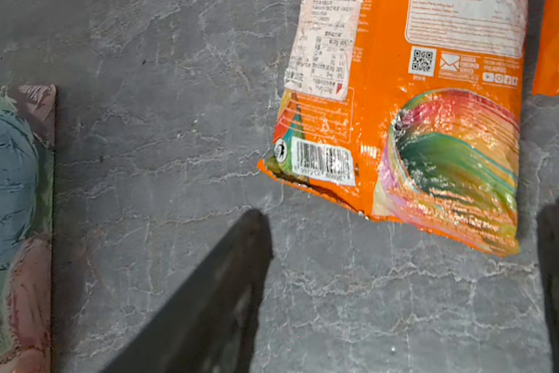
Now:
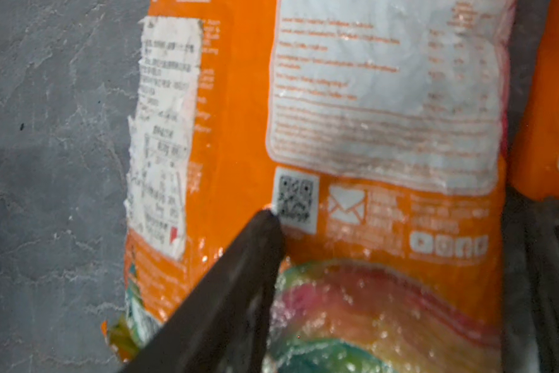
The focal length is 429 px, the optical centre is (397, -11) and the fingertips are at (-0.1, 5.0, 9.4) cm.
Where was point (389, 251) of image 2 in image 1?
[472, 82]
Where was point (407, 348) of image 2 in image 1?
[476, 127]
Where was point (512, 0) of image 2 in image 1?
out of view
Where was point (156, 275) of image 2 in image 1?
[322, 113]
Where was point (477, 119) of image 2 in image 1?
[515, 25]
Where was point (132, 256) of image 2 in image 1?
[296, 110]
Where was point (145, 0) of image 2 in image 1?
out of view
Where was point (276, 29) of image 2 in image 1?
out of view
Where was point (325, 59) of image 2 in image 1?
out of view
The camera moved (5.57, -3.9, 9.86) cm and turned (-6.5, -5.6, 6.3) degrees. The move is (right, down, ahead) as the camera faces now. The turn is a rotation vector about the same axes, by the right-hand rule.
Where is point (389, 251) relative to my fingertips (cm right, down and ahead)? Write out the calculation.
Same point in image 1: (472, 82)
Lens distortion: small
With the camera's turn undone = (472, 82) rotated by (6.5, 5.6, -6.3) degrees = (522, 23)
Parallax in y = 23 - 251 = -228 px
Pixels from centre = 23 - (-11) = 34 px
Depth = (focal length × move down - pixels from centre × move ahead) / parallax = (429 × (-3.9) - 34 × 9.86) / (-228) = (-1673.1 - 335.24) / (-228) = -2008.34 / (-228) = 8.8 cm
Right of the camera ≈ -0.2 cm
Down from the camera ≈ 5.0 cm
Offset = (right, down, depth) - fingertips = (-0.2, 5.0, 8.8) - (-0.1, 5.0, 9.4) = (-0.1, 0.0, -0.6) cm
Between the fingers? yes
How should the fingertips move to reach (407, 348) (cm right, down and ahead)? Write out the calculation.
Same point in image 1: (476, 127)
Lens distortion: small
With the camera's turn undone = (476, 127) rotated by (6.5, 5.6, -6.3) degrees = (529, 66)
Parallax in y = 66 - 348 = -282 px
Pixels from centre = 66 - (-11) = 77 px
Depth = (focal length × move down - pixels from centre × move ahead) / parallax = (429 × (-3.9) - 77 × 9.86) / (-282) = (-1673.1 - 759.22) / (-282) = -2432.32 / (-282) = 8.6 cm
Right of the camera ≈ 0.2 cm
Down from the camera ≈ 6.8 cm
Offset = (right, down, depth) - fingertips = (0.2, 6.8, 8.6) - (-0.1, 5.0, 9.4) = (0.3, 1.8, -0.8) cm
Between the fingers? maybe
